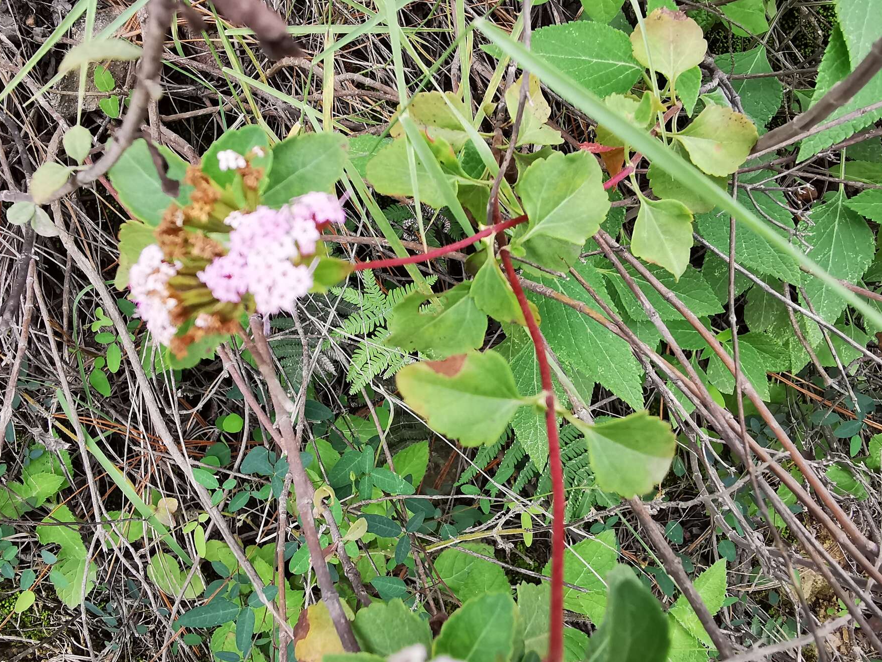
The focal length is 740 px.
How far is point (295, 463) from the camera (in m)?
0.206
